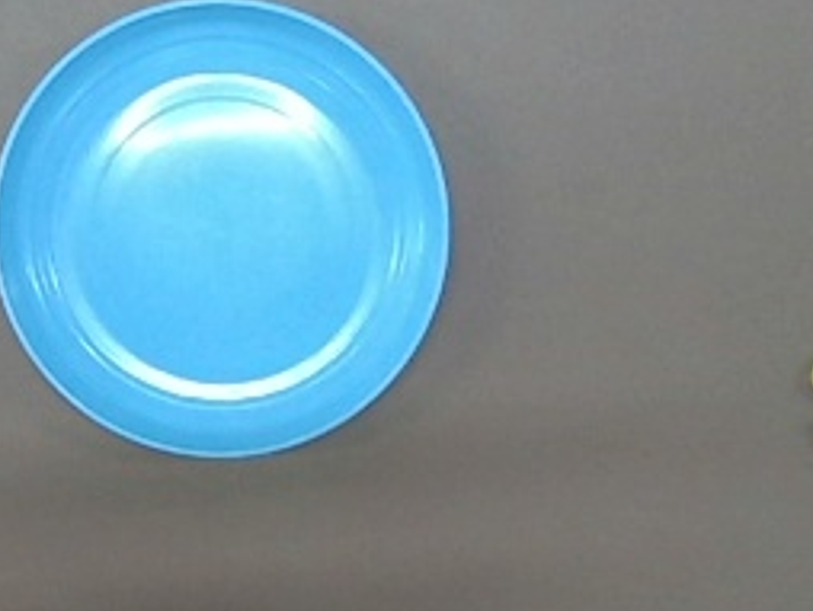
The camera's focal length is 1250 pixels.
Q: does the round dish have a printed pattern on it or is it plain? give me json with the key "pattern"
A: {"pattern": "plain"}
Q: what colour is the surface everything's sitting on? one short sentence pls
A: the surface is a dull grey.
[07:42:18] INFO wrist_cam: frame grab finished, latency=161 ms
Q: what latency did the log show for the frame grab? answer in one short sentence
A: the frame grab latency was 161 ms.
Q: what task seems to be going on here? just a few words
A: unclear, maybe tabletop pick and place
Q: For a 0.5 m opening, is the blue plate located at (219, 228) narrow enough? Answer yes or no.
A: Yes
